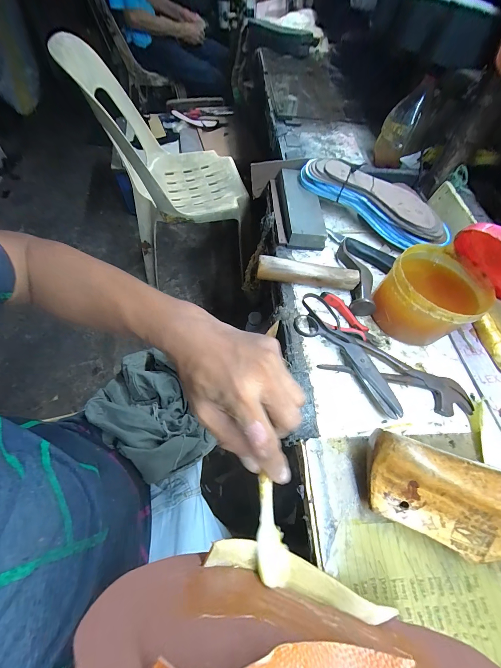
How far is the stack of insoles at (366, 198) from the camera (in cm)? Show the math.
Edges: (312, 159), (441, 245)
Real span ≈ 27.9 cm
Span in the image = √((441 − 312)² + (245 − 159)²) = 155 px
Focal length ≈ 260 px
Distance = focal length × real span ÷ span in the image = 260 × 27.9 ÷ 155 = 46.8 cm
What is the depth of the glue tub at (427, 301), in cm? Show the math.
Edges: (387, 335), (462, 263)
Real span ≈ 14.4 cm
Span in the image = √((462 − 387)² + (335 − 263)²) = 104 px
Distance = focal length × real span ÷ span in the image = 260 × 14.4 ÷ 104 = 36.0 cm
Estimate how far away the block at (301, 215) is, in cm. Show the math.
Edges: (292, 169), (309, 250)
Real span ≈ 15.0 cm
Span in the image = √((309 − 292)² + (250 − 169)²) = 83 px
Distance = focal length × real span ÷ span in the image = 260 × 15.0 ÷ 83 = 47.0 cm
